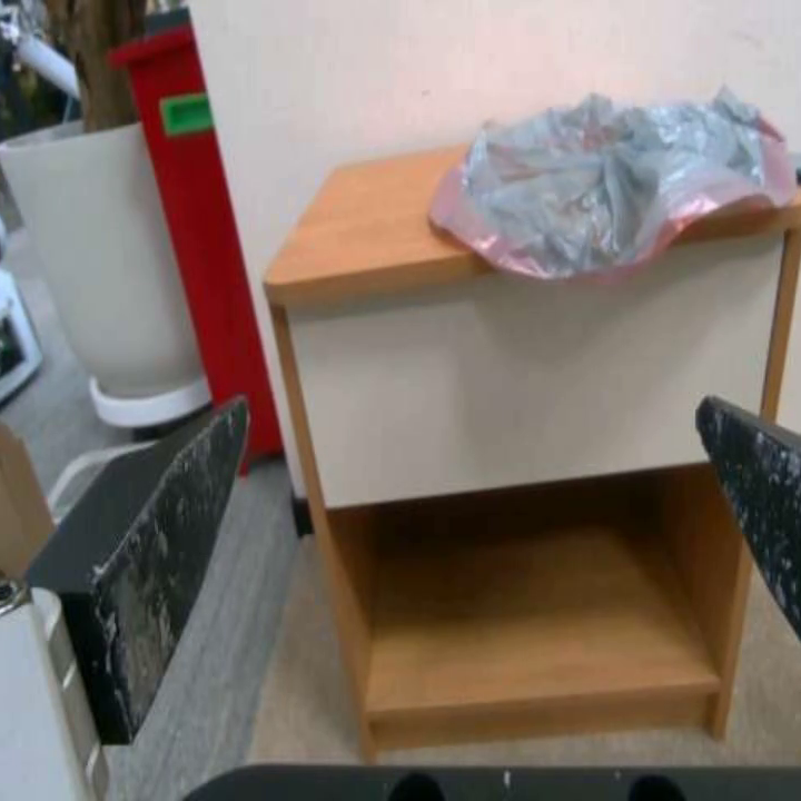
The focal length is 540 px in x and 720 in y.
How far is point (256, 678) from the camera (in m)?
0.709
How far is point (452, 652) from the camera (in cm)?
61.3
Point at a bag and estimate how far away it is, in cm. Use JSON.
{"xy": [612, 179], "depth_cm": 38.9}
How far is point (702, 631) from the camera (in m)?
0.585
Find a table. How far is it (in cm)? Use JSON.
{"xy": [377, 223], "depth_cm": 46.5}
